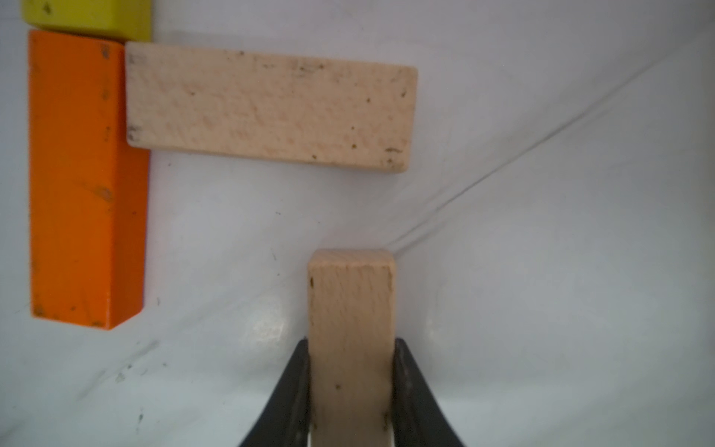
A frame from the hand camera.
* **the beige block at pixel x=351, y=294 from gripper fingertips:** 3.4 cm
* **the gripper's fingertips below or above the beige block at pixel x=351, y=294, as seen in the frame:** below
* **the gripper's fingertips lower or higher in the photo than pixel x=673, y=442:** higher
